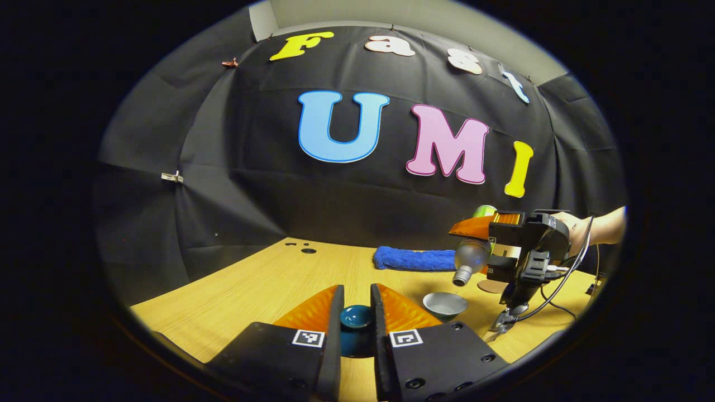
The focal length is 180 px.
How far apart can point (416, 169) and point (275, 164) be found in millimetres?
550

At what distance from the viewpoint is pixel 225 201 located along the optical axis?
0.591m

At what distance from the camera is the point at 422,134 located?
644 mm

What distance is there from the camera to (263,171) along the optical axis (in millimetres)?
628

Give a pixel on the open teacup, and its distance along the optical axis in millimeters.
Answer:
(445, 304), 237 millimeters

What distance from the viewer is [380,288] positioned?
0.411 ft

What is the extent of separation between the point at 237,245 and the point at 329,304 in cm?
76.2

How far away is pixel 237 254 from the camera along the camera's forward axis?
0.620 meters

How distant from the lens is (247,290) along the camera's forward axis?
26.2 centimetres

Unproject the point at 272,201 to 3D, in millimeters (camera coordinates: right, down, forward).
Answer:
(-362, -16, 678)

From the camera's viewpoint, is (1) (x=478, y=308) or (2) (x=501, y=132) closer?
(1) (x=478, y=308)

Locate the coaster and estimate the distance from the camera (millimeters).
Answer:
[491,286], 356 millimeters

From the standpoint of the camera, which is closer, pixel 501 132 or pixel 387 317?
pixel 387 317

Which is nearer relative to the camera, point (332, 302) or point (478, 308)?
point (332, 302)

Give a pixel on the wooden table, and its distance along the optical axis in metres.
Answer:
(251,290), 0.268 metres

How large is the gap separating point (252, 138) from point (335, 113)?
35.0cm

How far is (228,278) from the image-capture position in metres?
0.281

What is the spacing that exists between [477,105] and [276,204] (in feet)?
3.551

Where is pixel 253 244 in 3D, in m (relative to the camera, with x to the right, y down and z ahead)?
(-0.479, 0.198, 0.686)

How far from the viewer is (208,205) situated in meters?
0.530

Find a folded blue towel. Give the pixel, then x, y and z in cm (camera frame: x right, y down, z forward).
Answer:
(416, 259), at (17.9, 20.3, 54.7)

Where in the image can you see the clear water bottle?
[470,255]

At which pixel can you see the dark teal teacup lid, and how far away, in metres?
(356, 317), 0.097 metres
